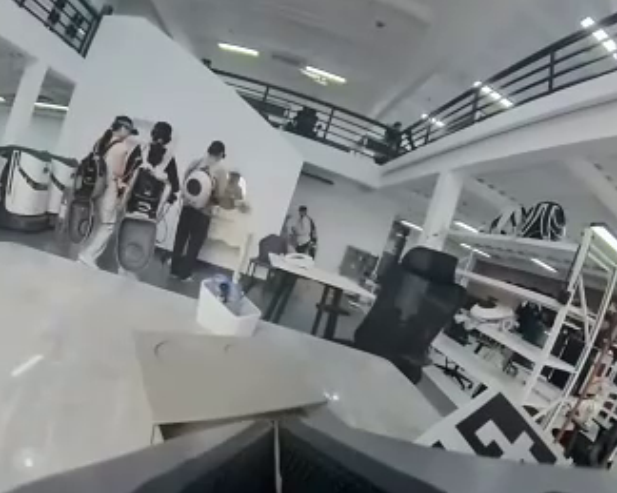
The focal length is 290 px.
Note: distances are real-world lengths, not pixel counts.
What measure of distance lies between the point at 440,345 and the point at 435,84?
18.578 feet

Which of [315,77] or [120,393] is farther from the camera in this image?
[315,77]

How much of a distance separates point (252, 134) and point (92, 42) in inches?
123.80

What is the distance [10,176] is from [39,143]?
321.5 cm

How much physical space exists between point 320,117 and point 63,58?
15.088 ft

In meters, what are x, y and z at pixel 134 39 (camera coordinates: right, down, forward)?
(-2.559, -3.305, 3.449)

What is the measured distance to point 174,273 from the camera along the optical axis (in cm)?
312.4

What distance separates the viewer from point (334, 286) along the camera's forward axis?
70.49 inches

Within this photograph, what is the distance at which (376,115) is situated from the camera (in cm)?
746.2

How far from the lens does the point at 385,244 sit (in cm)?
576.9

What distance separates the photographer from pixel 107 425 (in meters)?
0.23

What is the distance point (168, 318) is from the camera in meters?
0.53

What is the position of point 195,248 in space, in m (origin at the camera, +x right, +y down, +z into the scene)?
(-1.306, 0.011, 3.147)

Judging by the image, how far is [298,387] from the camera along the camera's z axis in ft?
1.25

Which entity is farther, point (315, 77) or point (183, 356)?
point (315, 77)

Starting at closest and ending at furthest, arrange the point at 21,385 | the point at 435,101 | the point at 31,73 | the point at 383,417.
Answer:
the point at 21,385, the point at 383,417, the point at 31,73, the point at 435,101

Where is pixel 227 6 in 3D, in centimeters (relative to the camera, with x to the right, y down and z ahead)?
(-164.4, -551.5, 536.7)

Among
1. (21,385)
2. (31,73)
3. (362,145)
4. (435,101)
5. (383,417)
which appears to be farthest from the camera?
(435,101)

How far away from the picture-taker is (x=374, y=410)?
1.553 ft

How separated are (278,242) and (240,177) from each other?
1.07 m

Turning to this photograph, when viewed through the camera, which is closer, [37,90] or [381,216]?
[37,90]

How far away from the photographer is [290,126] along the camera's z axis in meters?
5.44

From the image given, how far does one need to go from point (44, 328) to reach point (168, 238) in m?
3.89
